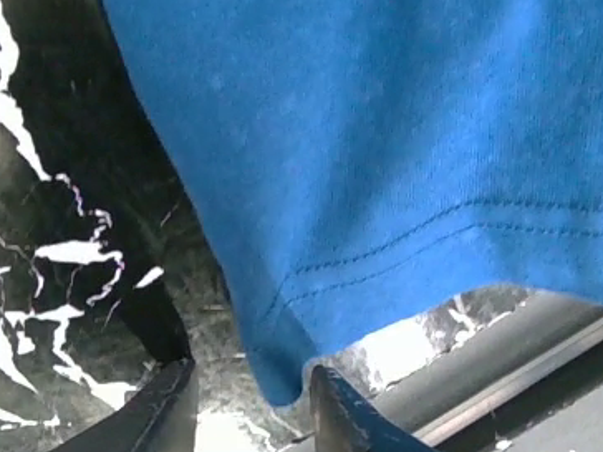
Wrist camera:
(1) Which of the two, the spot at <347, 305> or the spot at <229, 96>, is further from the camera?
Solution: the spot at <347, 305>
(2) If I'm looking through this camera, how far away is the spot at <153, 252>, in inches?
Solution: ~5.2 in
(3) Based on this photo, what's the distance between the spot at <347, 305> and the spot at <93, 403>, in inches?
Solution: ~2.5 in
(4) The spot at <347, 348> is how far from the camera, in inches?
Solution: ~6.2 in
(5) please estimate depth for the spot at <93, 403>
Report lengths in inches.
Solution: ~5.6 in
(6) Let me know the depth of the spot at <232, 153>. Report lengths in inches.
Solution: ~4.8 in
